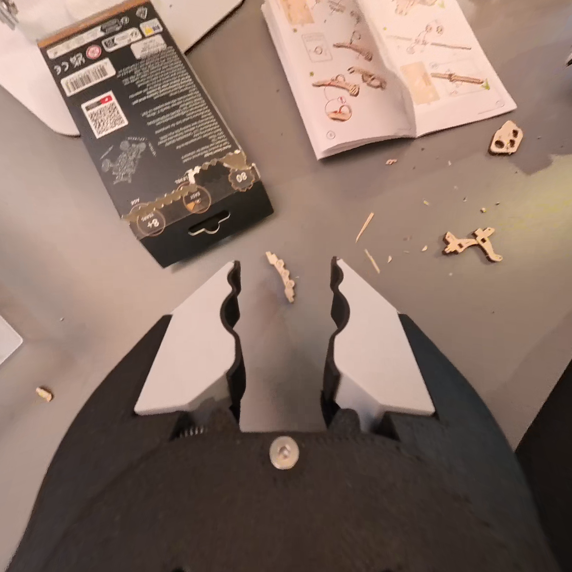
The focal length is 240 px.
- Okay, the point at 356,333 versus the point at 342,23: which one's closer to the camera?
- The point at 356,333 is closer.
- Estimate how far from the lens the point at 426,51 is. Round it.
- It's 21 cm away.
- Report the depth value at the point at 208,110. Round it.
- It's 17 cm away.
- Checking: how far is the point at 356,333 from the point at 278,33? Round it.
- approx 25 cm
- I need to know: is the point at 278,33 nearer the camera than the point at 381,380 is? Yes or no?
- No.
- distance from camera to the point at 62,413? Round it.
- About 16 cm.
